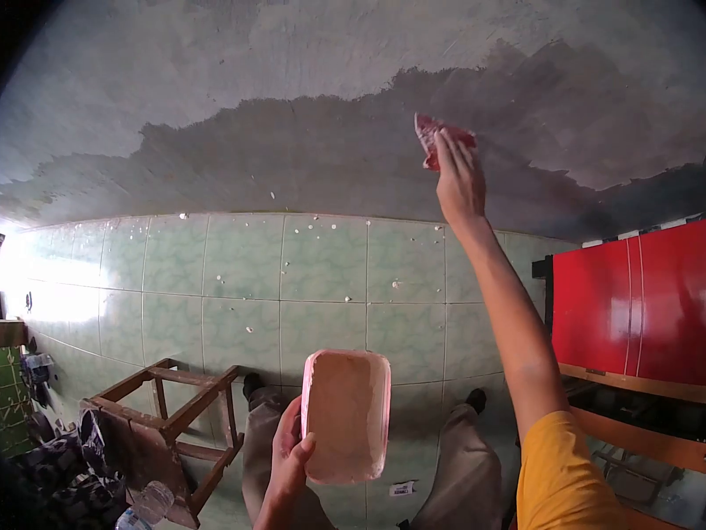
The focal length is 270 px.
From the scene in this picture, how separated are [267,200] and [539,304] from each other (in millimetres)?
1181

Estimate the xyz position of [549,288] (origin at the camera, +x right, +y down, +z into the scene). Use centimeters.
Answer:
(77.4, 8.7, 87.1)

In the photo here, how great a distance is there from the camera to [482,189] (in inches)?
15.25

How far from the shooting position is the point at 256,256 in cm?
90.4

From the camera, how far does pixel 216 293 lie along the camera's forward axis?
86.9cm

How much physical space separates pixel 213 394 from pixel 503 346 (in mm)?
712

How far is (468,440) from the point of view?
599 mm

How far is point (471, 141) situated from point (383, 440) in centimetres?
50.1

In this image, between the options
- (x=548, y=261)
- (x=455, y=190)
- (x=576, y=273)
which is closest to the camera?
(x=455, y=190)

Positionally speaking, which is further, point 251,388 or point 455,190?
point 251,388

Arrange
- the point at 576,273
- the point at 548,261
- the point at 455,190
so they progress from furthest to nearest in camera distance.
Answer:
the point at 548,261, the point at 576,273, the point at 455,190

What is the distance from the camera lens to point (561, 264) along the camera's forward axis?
0.796 meters

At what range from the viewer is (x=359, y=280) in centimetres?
92.6

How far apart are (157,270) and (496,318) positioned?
1.081 metres

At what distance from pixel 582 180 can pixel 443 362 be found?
0.772 meters

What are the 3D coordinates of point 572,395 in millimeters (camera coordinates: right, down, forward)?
(944, 569, 788)

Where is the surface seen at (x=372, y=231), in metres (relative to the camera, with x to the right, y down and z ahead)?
(0.069, -0.118, 0.960)

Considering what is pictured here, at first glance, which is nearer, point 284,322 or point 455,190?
point 455,190

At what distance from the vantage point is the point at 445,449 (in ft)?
2.022

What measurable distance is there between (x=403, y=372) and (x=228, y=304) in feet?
2.169

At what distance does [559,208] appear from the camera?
742mm

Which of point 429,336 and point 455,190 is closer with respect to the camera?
point 455,190

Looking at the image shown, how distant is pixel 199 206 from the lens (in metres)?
0.852
